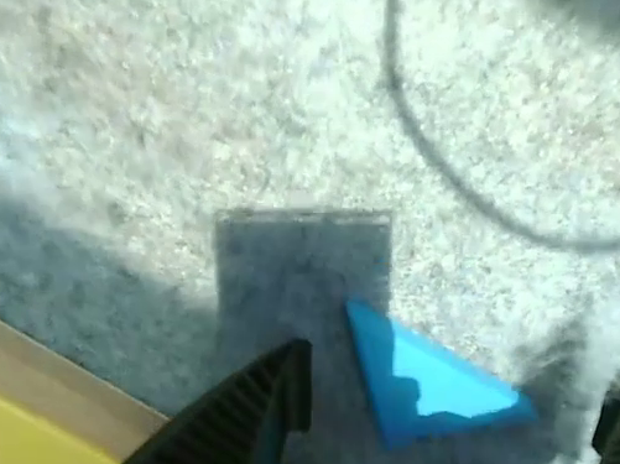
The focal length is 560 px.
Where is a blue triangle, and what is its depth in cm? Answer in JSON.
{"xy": [427, 391], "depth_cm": 12.5}
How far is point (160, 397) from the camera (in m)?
0.132
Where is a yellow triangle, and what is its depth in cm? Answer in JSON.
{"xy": [4, 459], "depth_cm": 12.5}
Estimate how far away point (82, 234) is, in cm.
12.0
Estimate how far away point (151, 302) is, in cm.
12.5
